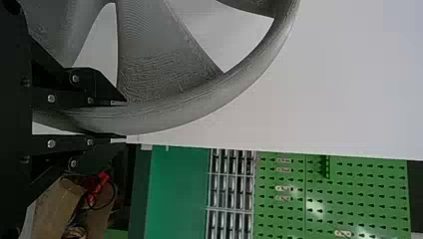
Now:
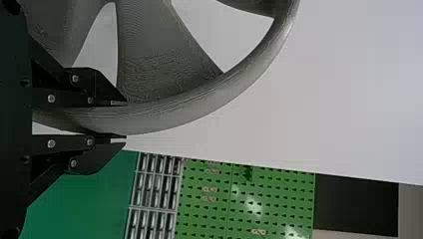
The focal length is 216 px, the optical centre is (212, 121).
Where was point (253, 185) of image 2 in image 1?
[331, 183]
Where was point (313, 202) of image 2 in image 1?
[408, 200]
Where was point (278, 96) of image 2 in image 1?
[410, 77]
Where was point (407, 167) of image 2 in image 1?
out of view
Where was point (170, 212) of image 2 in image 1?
[247, 213]
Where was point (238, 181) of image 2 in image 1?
[313, 179]
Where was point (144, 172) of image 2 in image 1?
[217, 174]
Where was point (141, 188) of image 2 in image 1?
[216, 190]
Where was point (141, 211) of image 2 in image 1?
[218, 212]
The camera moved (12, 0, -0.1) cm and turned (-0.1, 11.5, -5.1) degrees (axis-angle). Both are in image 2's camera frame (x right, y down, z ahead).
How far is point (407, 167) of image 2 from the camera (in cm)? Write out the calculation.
In image 1: out of view, so can't triangulate
Depth by eye: about 38.1 cm
